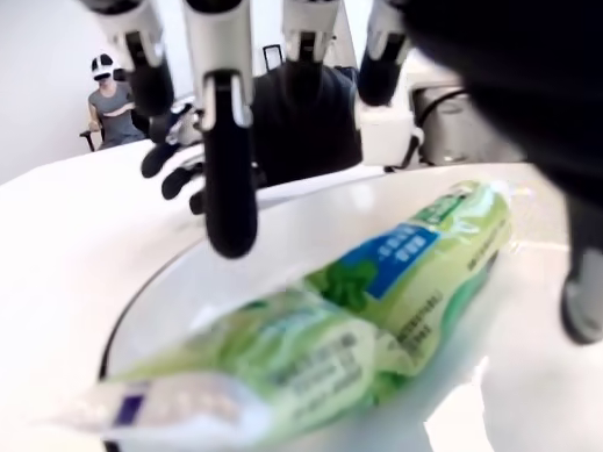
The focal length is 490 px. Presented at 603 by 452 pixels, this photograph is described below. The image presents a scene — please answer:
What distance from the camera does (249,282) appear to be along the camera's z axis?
0.428ft

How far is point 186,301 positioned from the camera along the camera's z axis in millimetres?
114

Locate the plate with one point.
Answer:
[164,294]

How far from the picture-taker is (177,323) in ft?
0.351

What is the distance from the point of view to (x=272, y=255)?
139mm

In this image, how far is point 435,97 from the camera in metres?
0.189

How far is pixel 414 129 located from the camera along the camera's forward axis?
0.632 ft

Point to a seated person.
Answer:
(114, 101)

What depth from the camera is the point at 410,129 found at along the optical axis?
0.631 feet

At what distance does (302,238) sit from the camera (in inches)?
5.72

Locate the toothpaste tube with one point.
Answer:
[344,331]
